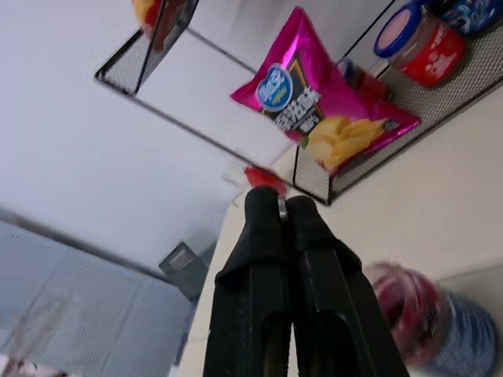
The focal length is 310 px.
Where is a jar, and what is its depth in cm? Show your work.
Pixel: (418, 45)
Edges: (388, 22), (453, 70)
Apparent span = sqrt((453 - 388)^2 + (70 - 22)^2) = 81 px
Physical span ≈ 8.9 cm
Depth = focal length * physical span / apparent span = 310 * 8.9 / 81 = 34.1 cm
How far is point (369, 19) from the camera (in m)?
0.472
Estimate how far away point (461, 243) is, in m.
0.245
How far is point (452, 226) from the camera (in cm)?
25.9
